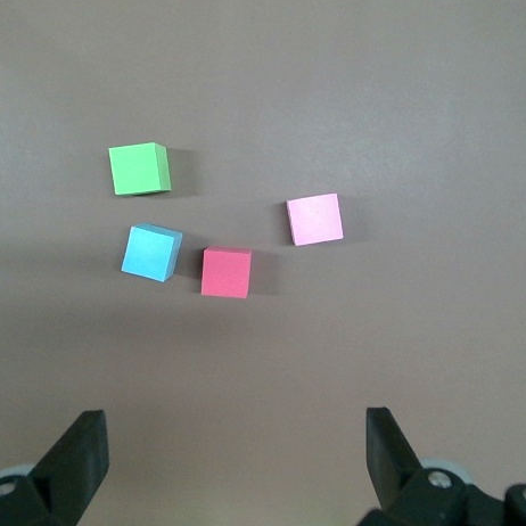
Pushing it toward the image centre, which direction does the light blue block at (154,246) go: right or left?
A. right
B. left
A
From the camera's perspective, should a hand pushing the light blue block at (154,246) sideways toward the gripper start on its left or right side?
A. left
B. right
A
